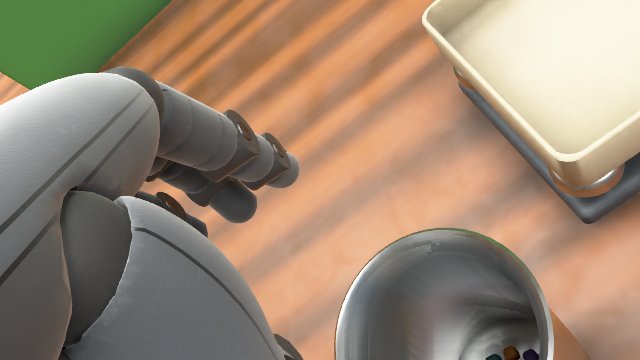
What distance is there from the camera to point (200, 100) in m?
0.49

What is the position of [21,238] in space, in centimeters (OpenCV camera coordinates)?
(-3.8, 0.7, 6.9)

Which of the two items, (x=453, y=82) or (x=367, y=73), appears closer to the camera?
(x=453, y=82)

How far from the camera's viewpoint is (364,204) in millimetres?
345

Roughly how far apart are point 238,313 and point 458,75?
25.0 centimetres

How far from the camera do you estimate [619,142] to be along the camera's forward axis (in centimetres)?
22.2

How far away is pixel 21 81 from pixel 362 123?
17.35 inches

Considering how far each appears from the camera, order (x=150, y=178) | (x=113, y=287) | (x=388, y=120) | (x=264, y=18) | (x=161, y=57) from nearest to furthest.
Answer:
(x=113, y=287), (x=150, y=178), (x=388, y=120), (x=264, y=18), (x=161, y=57)

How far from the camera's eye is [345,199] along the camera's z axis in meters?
0.35

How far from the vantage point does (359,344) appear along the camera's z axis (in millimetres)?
193

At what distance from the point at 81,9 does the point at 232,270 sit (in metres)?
0.58

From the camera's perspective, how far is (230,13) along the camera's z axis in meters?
0.53

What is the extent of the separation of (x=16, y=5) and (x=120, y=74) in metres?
0.52

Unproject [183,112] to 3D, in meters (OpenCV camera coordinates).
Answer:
(-0.036, -0.018, 0.142)

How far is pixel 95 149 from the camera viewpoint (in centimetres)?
9.4

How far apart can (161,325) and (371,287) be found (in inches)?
4.84

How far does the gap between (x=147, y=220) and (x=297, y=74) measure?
0.36m

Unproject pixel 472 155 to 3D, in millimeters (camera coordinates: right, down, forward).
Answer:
(89, -14, 318)

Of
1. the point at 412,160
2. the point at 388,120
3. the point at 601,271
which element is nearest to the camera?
the point at 601,271

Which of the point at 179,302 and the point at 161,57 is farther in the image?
the point at 161,57

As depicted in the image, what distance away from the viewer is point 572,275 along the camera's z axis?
0.853ft

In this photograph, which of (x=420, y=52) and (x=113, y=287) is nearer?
(x=113, y=287)

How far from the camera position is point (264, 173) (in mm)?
190
